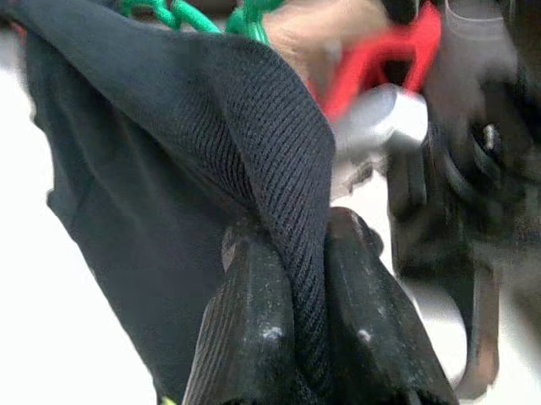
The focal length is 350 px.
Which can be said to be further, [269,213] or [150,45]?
[150,45]

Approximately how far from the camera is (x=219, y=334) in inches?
2.22

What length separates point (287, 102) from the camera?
71 millimetres

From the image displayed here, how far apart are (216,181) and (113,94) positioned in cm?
5.2

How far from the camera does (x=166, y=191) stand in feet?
0.423

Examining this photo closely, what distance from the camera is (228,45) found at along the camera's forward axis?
2.92 inches

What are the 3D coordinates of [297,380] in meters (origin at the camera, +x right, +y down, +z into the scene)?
(0.004, 0.032, 0.061)

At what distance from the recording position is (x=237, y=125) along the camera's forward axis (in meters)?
0.073

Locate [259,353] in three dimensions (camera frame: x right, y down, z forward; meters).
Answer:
(-0.002, 0.024, 0.053)

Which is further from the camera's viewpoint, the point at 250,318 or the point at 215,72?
the point at 215,72

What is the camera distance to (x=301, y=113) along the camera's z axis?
0.072m

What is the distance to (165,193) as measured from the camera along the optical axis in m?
0.129

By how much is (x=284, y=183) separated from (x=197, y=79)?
0.039 metres

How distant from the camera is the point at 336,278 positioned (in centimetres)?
6.4

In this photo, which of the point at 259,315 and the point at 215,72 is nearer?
the point at 259,315

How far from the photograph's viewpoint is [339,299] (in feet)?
0.201

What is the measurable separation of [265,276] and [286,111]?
34mm

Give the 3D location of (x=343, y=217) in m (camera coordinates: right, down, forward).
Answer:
(0.015, 0.003, 0.071)

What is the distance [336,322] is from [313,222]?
0.063 feet

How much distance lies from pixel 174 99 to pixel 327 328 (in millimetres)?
70

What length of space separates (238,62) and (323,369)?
0.212 ft
